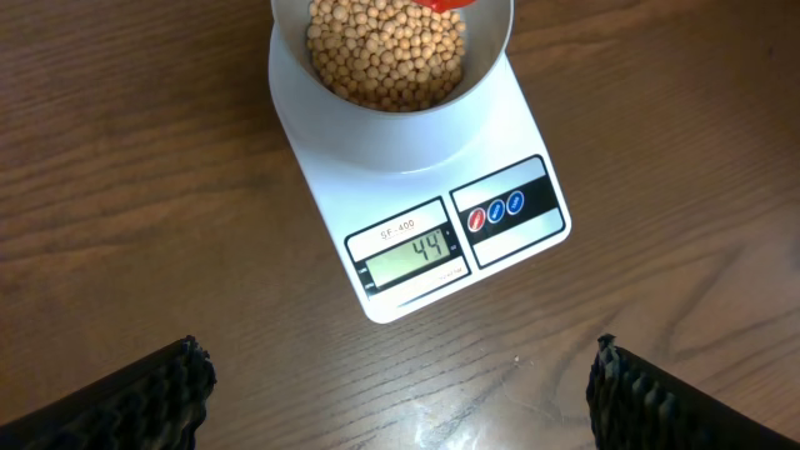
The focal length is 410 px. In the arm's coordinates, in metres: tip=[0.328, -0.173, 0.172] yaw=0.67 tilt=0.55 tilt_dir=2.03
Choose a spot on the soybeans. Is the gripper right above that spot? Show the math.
Soybeans: pixel (389, 50)
Where the gripper would land: (367, 299)
Gap right in the image ≈ 0.008 m
Gap up in the image ≈ 0.143 m
Image right, in the arm's axes = (cos(yaw), sin(yaw)) = (cos(0.67), sin(0.67)) = (0.784, 0.621)
Image up, in the arm's axes = (-sin(yaw), cos(yaw)) = (-0.621, 0.784)
Move = gap right * image right + gap up * image up = 0.008 * (0.784, 0.621) + 0.143 * (-0.621, 0.784) = (-0.083, 0.117) m
Target = tip + move = (0.328, -0.173) + (-0.083, 0.117) = (0.245, -0.056) m
Distance to move = sqrt((-0.083)^2 + 0.117^2) = 0.143 m
Lined up (within 0.02 m)? 0.143 >= 0.02, so no
